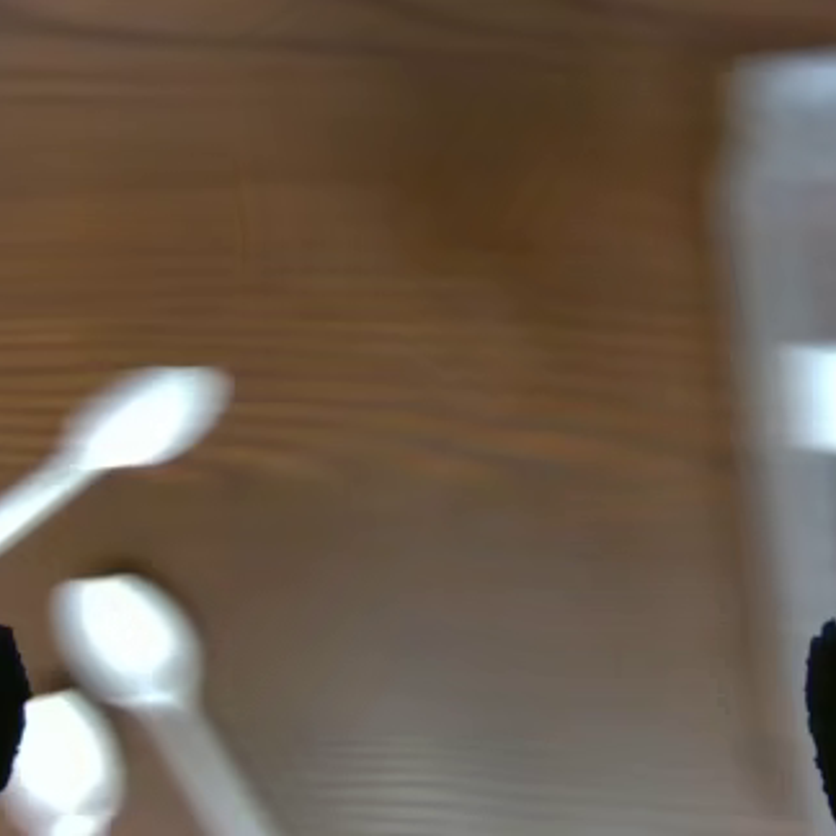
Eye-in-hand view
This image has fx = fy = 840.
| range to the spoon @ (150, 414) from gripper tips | 32.3 cm |
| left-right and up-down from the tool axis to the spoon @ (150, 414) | left by 12.0 cm, down by 11.9 cm |
